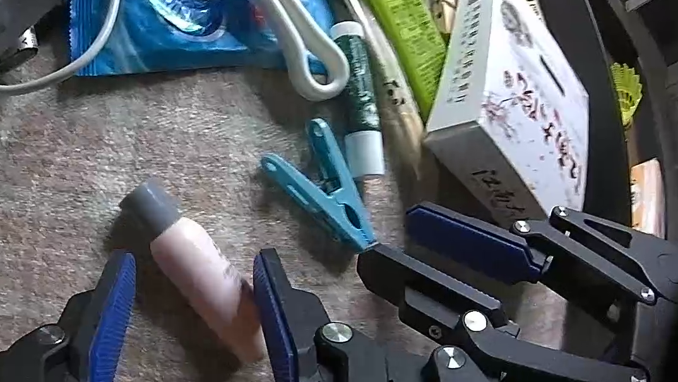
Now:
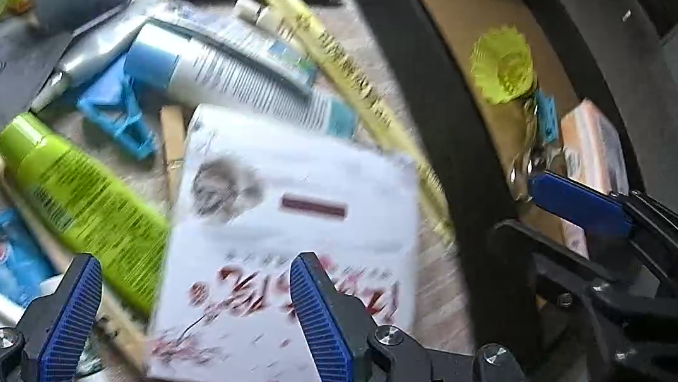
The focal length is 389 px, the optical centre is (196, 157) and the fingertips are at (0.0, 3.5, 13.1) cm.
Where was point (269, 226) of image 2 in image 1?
[536, 67]
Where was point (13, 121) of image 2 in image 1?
out of view
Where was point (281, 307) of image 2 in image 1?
[541, 127]
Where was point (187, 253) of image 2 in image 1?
[501, 46]
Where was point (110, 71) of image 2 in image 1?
out of view
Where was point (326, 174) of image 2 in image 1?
[556, 62]
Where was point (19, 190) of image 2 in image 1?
out of view
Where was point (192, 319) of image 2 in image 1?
[505, 96]
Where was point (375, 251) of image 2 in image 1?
[574, 134]
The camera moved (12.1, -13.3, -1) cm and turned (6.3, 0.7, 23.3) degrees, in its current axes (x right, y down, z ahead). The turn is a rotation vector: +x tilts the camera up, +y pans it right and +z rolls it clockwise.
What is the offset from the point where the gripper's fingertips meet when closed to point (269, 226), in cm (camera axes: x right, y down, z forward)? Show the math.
In image 1: (536, 67)
Lens distortion: too large to triangulate
Depth: about 16.7 cm
Right of the camera = (x - centre x) * depth / focal length = (269 - 196) * 16.7 / 389 = 3.1 cm
Down from the camera = (y - centre y) * depth / focal length = (226 - 157) * 16.7 / 389 = 3.0 cm
Offset = (right, down, depth) - fingertips = (3.1, 3.0, 16.7) - (0.0, 3.5, 13.1) = (3.1, -0.5, 3.6) cm
Between the fingers? no
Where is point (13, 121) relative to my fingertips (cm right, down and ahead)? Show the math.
In image 1: out of view, so can't triangulate
Depth: about 20.3 cm
Right of the camera: about -10.4 cm
Down from the camera: about -2.0 cm
Offset = (right, down, depth) - fingertips = (-10.4, -2.0, 20.3) - (0.0, 3.5, 13.1) = (-10.4, -5.5, 7.2) cm
Between the fingers? no
